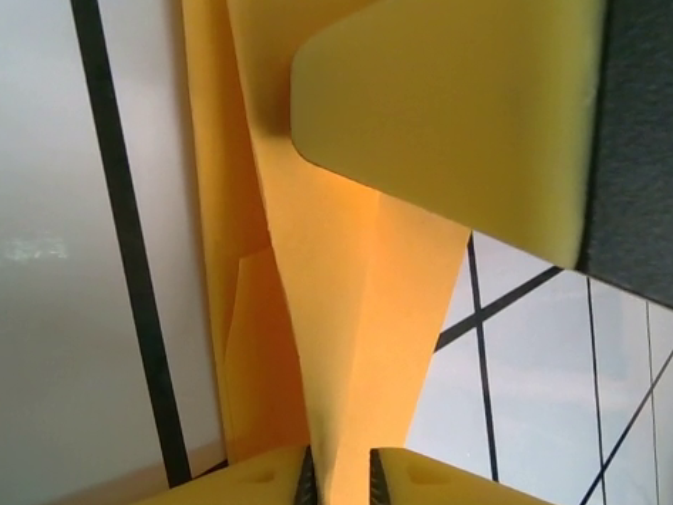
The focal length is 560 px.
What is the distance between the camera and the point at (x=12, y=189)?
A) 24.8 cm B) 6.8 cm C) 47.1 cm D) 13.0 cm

B)

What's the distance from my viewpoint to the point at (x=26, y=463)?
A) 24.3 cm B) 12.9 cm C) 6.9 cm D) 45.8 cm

C)

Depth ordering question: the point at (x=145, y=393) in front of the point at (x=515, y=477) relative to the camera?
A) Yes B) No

A)

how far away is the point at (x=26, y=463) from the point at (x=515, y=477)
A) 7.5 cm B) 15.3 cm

B)

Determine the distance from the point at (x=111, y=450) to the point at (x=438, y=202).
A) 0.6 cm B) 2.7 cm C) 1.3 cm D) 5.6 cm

D)

